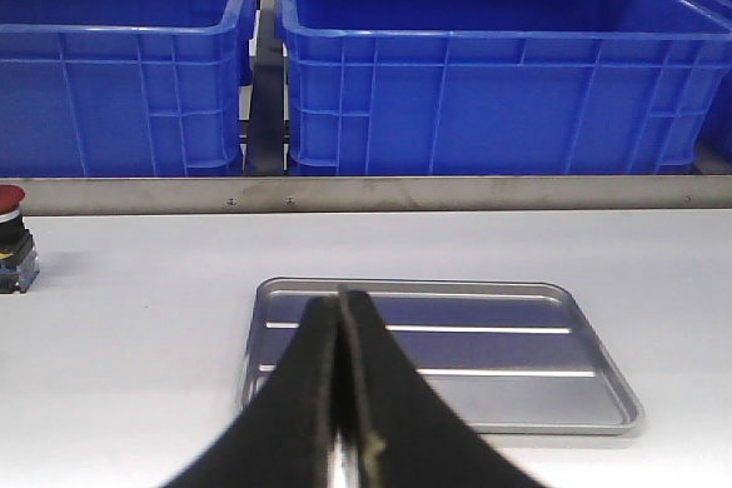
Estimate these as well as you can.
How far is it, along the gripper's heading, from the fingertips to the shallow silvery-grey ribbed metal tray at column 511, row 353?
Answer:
About 249 mm
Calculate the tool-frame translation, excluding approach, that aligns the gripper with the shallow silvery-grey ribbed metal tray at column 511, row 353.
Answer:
Right 118 mm / down 187 mm
